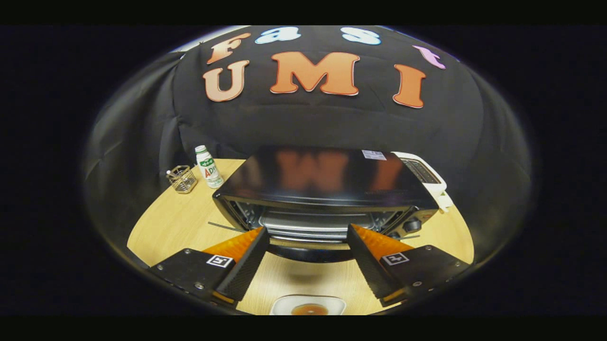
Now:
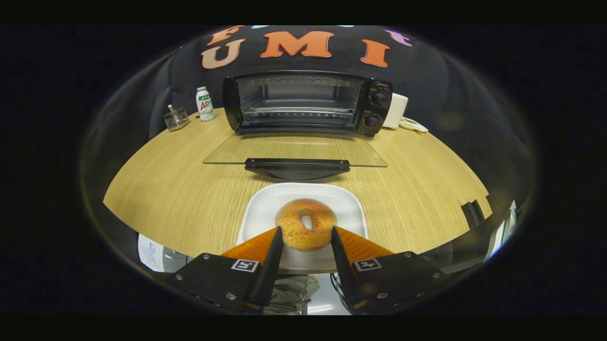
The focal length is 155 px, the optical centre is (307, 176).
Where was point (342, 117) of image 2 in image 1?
hidden
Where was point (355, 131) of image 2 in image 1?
hidden
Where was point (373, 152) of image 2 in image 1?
hidden
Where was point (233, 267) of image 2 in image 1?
on the gripper
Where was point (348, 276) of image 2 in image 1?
on the gripper
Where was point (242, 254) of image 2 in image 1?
on the gripper
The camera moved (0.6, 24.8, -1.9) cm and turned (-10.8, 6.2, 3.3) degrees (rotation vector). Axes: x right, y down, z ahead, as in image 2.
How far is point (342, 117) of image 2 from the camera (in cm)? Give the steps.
Same point in image 1: hidden, so can't triangulate
Estimated depth ≈ 33.1 cm
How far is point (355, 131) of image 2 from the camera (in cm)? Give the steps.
Same point in image 1: hidden, so can't triangulate
Estimated depth ≈ 33.9 cm
